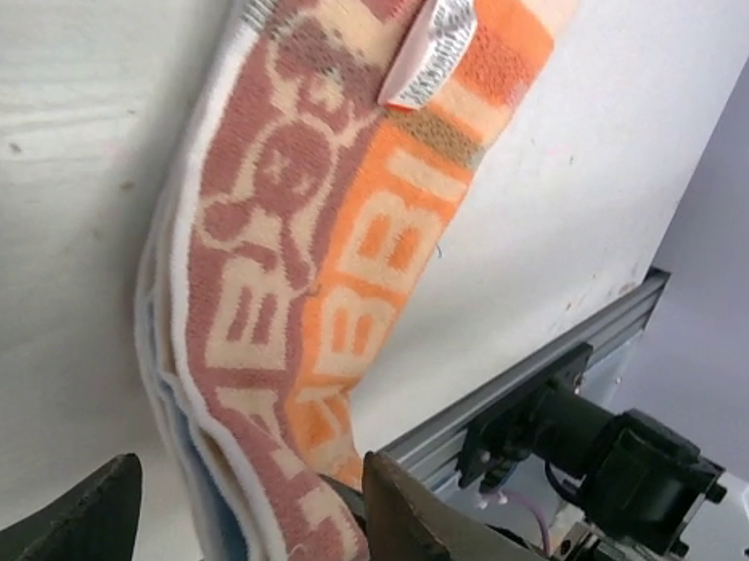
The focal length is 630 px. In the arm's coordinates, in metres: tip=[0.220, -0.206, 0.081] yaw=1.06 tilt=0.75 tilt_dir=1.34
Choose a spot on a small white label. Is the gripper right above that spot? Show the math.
Small white label: pixel (444, 28)
Going straight down, the gripper lands at: (171, 386)
Offset right in the image: about 0.113 m
Offset up in the image: about 0.074 m
Image right, in the arm's axes = (cos(yaw), sin(yaw)) = (cos(1.06), sin(1.06)) = (0.489, 0.872)
Image up, in the arm's axes = (-sin(yaw), cos(yaw)) = (-0.872, 0.489)
Move = offset right * image right + offset up * image up = 0.113 * (0.489, 0.872) + 0.074 * (-0.872, 0.489) = (-0.009, 0.135) m
Target = tip + move = (0.220, -0.206) + (-0.009, 0.135) = (0.211, -0.071) m
Distance to move = sqrt((-0.009)^2 + 0.135^2) = 0.135 m
Lined up (within 0.02 m)? 0.135 >= 0.02, so no
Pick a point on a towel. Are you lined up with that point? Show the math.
Towel: pixel (312, 196)
Going straight down, the gripper lands at: (171, 386)
Offset right in the image: about 0.071 m
Offset up in the image: about 0.027 m
Image right, in the arm's axes = (cos(yaw), sin(yaw)) = (cos(1.06), sin(1.06)) = (0.489, 0.872)
Image up, in the arm's axes = (-sin(yaw), cos(yaw)) = (-0.872, 0.489)
Move = offset right * image right + offset up * image up = 0.071 * (0.489, 0.872) + 0.027 * (-0.872, 0.489) = (0.011, 0.075) m
Target = tip + move = (0.220, -0.206) + (0.011, 0.075) = (0.231, -0.131) m
Distance to move = sqrt(0.011^2 + 0.075^2) = 0.076 m
Lined up (within 0.02 m)? 0.076 >= 0.02, so no
